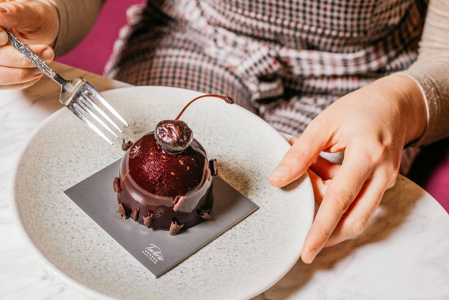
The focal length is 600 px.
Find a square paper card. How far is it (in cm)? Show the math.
Location: (154, 239)
Endpoints: (64, 192), (251, 213)
Size in pixels = √((251 − 64)² + (213 − 192)²) = 188 px
Actual size ≈ 13.6 cm
Depth = focal length × actual size ÷ size in pixels = 600 × 13.6 ÷ 188 = 43.4 cm
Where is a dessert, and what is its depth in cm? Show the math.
Location: (166, 177)
Endpoints: (150, 227), (197, 97)
Size in pixels = √((197 − 150)² + (227 − 97)²) = 138 px
Actual size ≈ 9.9 cm
Depth = focal length × actual size ÷ size in pixels = 600 × 9.9 ÷ 138 = 43.0 cm
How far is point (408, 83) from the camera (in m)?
0.534
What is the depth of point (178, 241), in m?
0.423
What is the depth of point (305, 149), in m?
0.457
